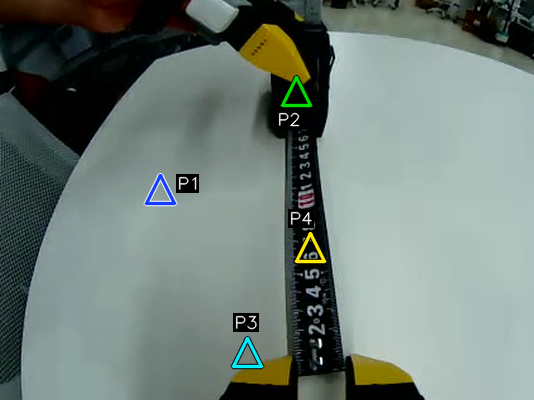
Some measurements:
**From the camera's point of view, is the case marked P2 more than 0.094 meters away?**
Yes

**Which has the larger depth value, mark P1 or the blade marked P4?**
It's mark P1.

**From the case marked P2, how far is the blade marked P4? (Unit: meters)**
Around 0.114 meters, point to point.

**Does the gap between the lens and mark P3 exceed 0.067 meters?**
Yes

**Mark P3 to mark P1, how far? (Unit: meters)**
approx 0.143 meters

